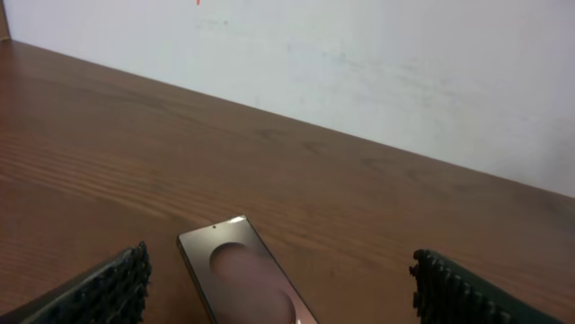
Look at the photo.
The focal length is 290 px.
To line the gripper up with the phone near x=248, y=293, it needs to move 36 mm left.
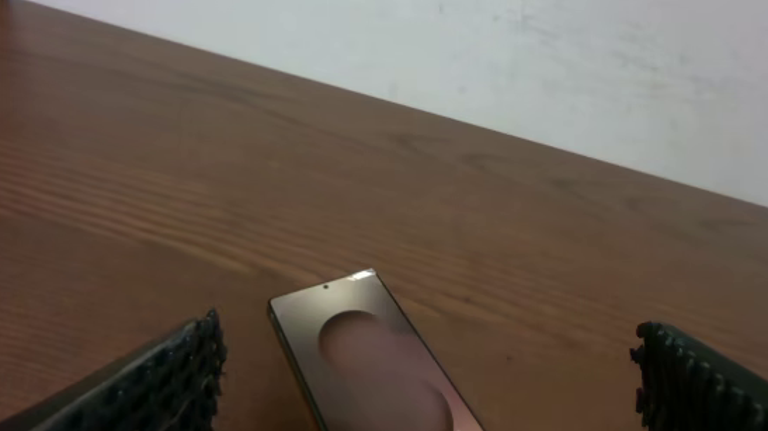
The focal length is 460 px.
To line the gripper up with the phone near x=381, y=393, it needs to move 34 mm left.
